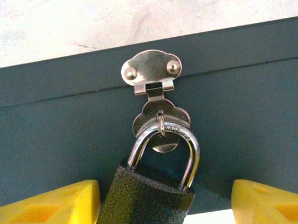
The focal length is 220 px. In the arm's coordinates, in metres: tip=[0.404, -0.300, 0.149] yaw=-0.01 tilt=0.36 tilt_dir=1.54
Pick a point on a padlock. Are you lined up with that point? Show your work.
Padlock: pixel (148, 204)
Where the gripper would land: (165, 191)
Offset right in the picture ≈ -0.007 m
Offset up in the picture ≈ 0.003 m
Picture right, in the arm's axes = (cos(yaw), sin(yaw)) = (cos(-0.01), sin(-0.01)) = (1.000, -0.010)
Picture up, in the arm's axes = (-sin(yaw), cos(yaw)) = (0.010, 1.000)
Move = offset right × picture right + offset up × picture up = -0.007 × (1.000, -0.010) + 0.003 × (0.010, 1.000) = (-0.007, 0.003) m
Goal = tip + move = (0.404, -0.300) + (-0.007, 0.003) = (0.397, -0.297) m
Length of the move = √((-0.007)² + 0.003²) = 0.008 m
Lined up (within 0.02 m)? 0.008 < 0.02, so yes
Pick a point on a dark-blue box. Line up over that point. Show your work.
Dark-blue box: pixel (267, 114)
Where the gripper would land: (165, 191)
Offset right in the picture ≈ 0.044 m
Offset up in the picture ≈ 0.032 m
Picture right, in the arm's axes = (cos(yaw), sin(yaw)) = (cos(-0.01), sin(-0.01)) = (1.000, -0.010)
Picture up, in the arm's axes = (-sin(yaw), cos(yaw)) = (0.010, 1.000)
Move = offset right × picture right + offset up × picture up = 0.044 × (1.000, -0.010) + 0.032 × (0.010, 1.000) = (0.044, 0.032) m
Goal = tip + move = (0.404, -0.300) + (0.044, 0.032) = (0.448, -0.268) m
Length of the move = √(0.044² + 0.032²) = 0.054 m
Lined up before moving (within 0.02 m)? 0.054 ≥ 0.02, so no
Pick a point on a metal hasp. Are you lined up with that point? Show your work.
Metal hasp: pixel (153, 75)
Where the gripper would land: (165, 191)
Offset right in the picture ≈ -0.004 m
Offset up in the picture ≈ 0.050 m
Picture right, in the arm's axes = (cos(yaw), sin(yaw)) = (cos(-0.01), sin(-0.01)) = (1.000, -0.010)
Picture up, in the arm's axes = (-sin(yaw), cos(yaw)) = (0.010, 1.000)
Move = offset right × picture right + offset up × picture up = -0.004 × (1.000, -0.010) + 0.050 × (0.010, 1.000) = (-0.004, 0.050) m
Goal = tip + move = (0.404, -0.300) + (-0.004, 0.050) = (0.400, -0.250) m
Length of the move = √((-0.004)² + 0.050²) = 0.050 m
Lined up (within 0.02 m)? 0.050 ≥ 0.02, so no
